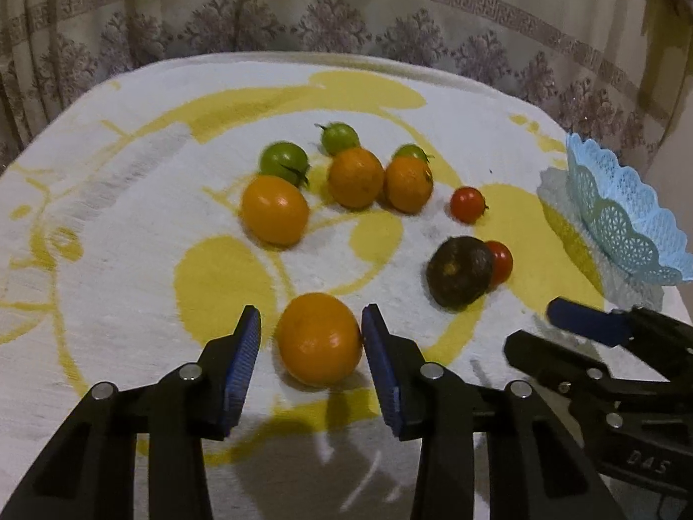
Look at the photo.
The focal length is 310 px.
Would a 7 cm gap between the fingers be too small for the smooth orange fruit at pixel 318,336? (Y/N) N.
With the smooth orange fruit at pixel 318,336 as the reference, is the dark wrinkled fruit at pixel 459,271 to its left or right in the image? right
Keeping the smooth orange fruit at pixel 318,336 where it is, which way must the small red tomato at pixel 503,259 be moved to reach it, right or left? left
